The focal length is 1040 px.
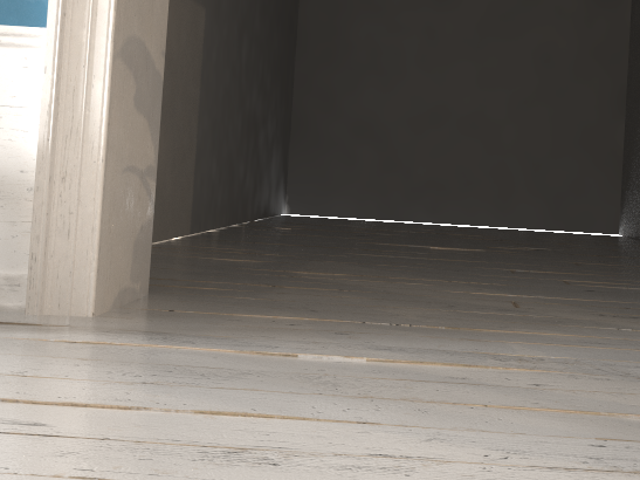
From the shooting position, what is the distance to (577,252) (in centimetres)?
541

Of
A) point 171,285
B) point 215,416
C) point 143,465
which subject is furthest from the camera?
point 171,285

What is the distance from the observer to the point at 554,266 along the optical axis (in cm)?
433

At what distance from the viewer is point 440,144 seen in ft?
26.6

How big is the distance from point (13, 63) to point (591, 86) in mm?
6407

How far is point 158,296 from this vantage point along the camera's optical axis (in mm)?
2612

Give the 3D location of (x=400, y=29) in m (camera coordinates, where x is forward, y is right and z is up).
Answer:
(8.09, 0.64, 1.66)

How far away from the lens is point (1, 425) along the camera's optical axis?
4.31ft

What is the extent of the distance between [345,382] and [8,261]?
0.93 metres

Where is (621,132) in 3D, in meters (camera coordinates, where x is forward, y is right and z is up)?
(7.95, 2.38, 0.84)

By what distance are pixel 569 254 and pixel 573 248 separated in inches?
21.7

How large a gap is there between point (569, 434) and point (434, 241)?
4277 millimetres

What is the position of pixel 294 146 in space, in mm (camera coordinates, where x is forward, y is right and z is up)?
(8222, -202, 739)

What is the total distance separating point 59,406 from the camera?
1425 mm

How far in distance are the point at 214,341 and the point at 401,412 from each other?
0.60 meters

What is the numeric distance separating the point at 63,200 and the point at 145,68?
412 mm

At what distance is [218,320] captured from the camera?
89.9 inches

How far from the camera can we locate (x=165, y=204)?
14.8 feet

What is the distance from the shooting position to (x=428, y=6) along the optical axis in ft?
26.4

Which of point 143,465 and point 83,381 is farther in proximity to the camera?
point 83,381

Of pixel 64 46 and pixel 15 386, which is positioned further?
pixel 64 46

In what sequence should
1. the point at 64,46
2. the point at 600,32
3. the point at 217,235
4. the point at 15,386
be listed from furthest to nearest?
1. the point at 600,32
2. the point at 217,235
3. the point at 64,46
4. the point at 15,386
